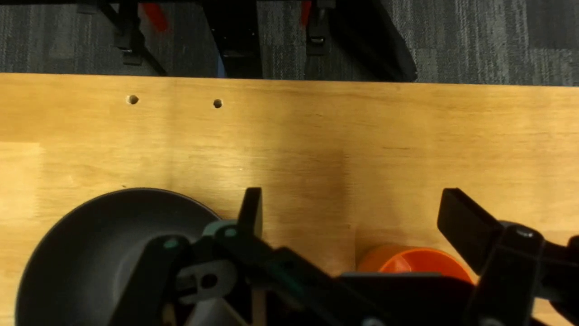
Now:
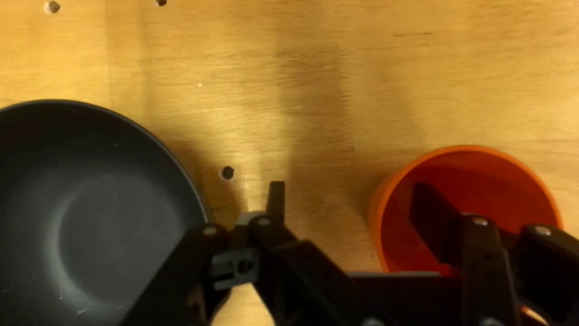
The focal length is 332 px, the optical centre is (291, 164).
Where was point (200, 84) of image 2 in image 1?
[241, 168]
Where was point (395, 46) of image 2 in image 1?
[383, 155]
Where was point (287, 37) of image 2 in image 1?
[308, 140]
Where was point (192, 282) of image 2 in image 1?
on the gripper
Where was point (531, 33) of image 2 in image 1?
[475, 155]
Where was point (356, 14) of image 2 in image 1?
[358, 130]
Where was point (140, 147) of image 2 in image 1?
[198, 218]
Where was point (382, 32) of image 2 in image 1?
[376, 144]
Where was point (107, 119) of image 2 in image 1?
[187, 202]
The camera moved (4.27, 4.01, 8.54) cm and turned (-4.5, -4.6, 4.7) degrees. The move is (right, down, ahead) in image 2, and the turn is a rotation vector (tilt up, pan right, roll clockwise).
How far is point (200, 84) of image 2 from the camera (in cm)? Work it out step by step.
In image 1: (241, 168)
Lens distortion: small
With the camera's turn undone = (241, 168) rotated by (4.5, 4.6, -4.7) degrees = (267, 145)
Parallax in x = 267 - 200 = 67 px
Pixels from centre = 267 - 291 = -24 px
Depth = (focal length · move right - pixels from centre · move ahead) / parallax = (332 · 4.27 - (-24) · 8.54) / 67 = (1417.64 - (-204.96)) / 67 = 1622.6 / 67 = 24.2 cm
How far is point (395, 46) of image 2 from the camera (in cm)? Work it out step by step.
In image 1: (383, 155)
Lens distortion: small
With the camera's turn undone = (383, 155) rotated by (4.5, 4.6, -4.7) degrees = (411, 119)
Parallax in y = 119 - 46 = 73 px
Pixels from centre = 119 - 164 = -45 px
Depth = (focal length · move down - pixels from centre · move ahead) / parallax = (332 · 4.01 - (-45) · 8.54) / 73 = (1331.32 - (-384.3)) / 73 = 1715.62 / 73 = 23.5 cm
